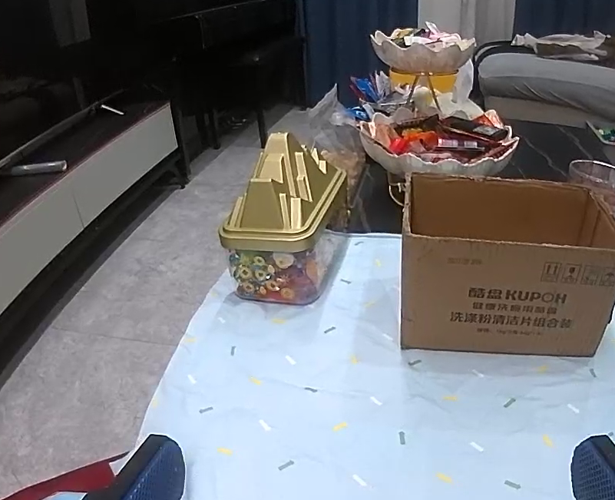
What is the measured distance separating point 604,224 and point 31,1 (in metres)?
1.90

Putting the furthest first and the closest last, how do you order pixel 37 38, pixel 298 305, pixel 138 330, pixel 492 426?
1. pixel 37 38
2. pixel 138 330
3. pixel 298 305
4. pixel 492 426

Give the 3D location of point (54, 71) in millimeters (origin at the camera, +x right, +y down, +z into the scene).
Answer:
(-1023, -726, 1594)

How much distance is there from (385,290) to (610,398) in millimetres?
311

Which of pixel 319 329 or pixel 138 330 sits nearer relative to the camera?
pixel 319 329

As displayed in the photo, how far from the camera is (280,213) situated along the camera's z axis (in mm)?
556

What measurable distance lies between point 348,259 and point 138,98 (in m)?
1.62

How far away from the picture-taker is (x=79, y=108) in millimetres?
1747

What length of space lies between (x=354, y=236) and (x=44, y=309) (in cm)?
110.6

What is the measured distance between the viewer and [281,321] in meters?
0.58

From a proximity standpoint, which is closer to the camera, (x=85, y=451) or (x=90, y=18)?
(x=85, y=451)

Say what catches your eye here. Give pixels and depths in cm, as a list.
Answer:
- gold lid (286, 221): 55.7 cm
- light blue cloth (461, 444): 39.6 cm
- open brown cardboard box (512, 275): 42.8 cm

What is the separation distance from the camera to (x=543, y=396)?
427 mm

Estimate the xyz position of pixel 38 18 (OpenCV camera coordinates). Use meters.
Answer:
(-1.057, -0.904, 1.440)

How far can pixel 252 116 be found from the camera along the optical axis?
264.7cm

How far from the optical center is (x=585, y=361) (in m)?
0.46

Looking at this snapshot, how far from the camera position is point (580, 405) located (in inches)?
16.06

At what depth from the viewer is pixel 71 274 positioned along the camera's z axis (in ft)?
4.73
